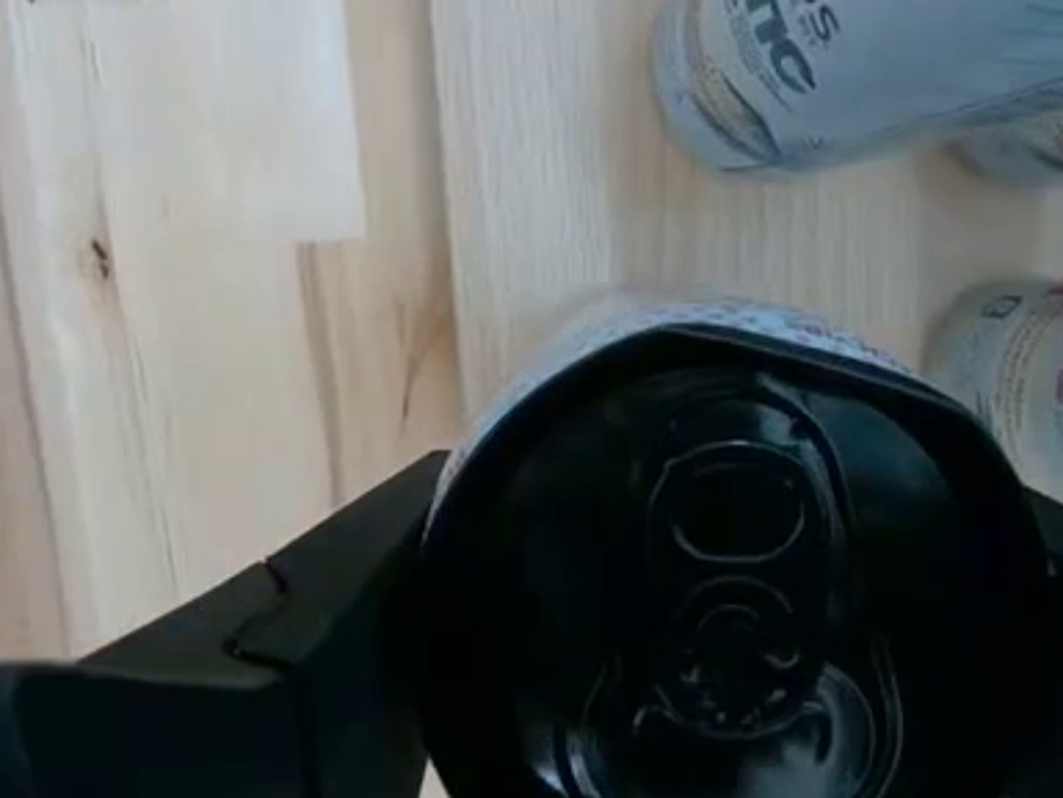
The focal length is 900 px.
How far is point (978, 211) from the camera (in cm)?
24.1
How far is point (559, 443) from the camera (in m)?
0.08
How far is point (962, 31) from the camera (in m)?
0.11
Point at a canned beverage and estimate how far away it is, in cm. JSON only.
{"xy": [730, 570], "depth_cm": 7.9}
